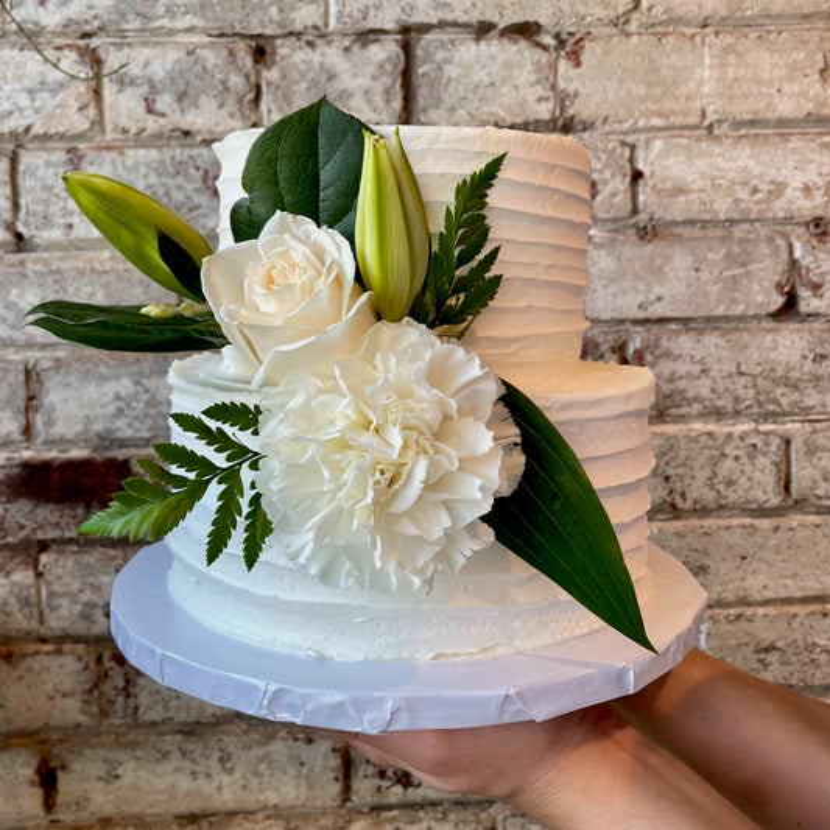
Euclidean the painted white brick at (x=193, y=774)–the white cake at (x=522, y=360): 399 mm
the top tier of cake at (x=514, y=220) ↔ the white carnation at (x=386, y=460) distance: 147 mm
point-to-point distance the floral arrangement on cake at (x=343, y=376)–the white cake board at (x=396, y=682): 131 mm
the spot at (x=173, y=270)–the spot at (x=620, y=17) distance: 367 mm
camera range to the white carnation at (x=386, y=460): 478 mm
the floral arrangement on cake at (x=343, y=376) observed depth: 486 mm
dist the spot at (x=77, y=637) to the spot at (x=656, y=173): 466 mm
